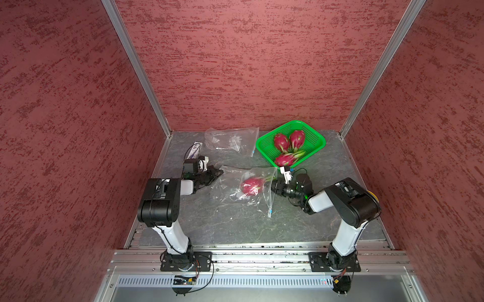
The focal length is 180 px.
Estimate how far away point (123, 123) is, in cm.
82.4
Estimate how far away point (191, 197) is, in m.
0.939
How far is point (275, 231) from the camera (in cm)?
83.8
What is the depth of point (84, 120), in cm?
62.6
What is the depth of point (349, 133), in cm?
122.1
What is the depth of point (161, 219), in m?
0.489
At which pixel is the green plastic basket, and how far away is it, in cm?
(314, 141), 113.0 cm
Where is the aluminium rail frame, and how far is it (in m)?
(242, 258), 0.772 m
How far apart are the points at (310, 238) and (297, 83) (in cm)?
77.2
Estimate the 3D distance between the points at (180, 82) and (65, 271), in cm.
87.6
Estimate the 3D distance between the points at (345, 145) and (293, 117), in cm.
42.0
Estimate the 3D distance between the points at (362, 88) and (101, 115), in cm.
125.4
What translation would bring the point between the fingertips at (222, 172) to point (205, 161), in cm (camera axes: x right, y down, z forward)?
-8.4, -5.6, -4.0
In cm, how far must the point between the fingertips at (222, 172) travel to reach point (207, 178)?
12.0
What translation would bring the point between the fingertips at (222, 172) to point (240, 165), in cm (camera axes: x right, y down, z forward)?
9.2, -2.4, 9.3
